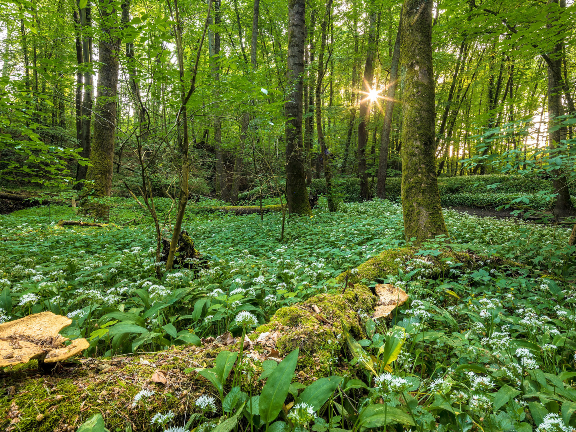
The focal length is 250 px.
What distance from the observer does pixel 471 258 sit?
3.21 m

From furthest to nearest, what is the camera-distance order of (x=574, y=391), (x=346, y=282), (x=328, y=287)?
(x=328, y=287)
(x=346, y=282)
(x=574, y=391)

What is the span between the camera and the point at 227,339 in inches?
61.0

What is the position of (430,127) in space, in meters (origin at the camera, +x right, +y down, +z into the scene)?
(2.20, -1.38, 3.91)

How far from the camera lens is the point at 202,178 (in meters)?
14.0

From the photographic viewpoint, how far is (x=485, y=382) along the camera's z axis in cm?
121

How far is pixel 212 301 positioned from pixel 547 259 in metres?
4.18

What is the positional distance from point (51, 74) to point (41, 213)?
789cm

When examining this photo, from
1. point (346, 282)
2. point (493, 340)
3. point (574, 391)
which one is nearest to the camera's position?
point (574, 391)

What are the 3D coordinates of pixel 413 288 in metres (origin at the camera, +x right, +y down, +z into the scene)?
(1.13, 0.66, 2.30)

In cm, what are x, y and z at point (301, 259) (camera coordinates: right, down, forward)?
(19, 67, 384)

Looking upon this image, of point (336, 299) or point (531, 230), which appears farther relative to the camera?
point (531, 230)

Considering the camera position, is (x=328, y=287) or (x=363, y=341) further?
(x=328, y=287)

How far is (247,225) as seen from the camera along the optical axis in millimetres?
7577

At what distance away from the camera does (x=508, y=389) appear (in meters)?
1.21

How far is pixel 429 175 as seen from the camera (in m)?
3.87

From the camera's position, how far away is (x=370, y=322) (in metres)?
1.75

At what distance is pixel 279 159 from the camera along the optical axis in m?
7.02

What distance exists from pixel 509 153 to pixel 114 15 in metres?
5.12

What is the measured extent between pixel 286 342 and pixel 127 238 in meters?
5.44

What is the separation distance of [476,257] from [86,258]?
18.0 feet

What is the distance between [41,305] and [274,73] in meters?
12.5

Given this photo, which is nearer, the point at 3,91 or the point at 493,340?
the point at 493,340
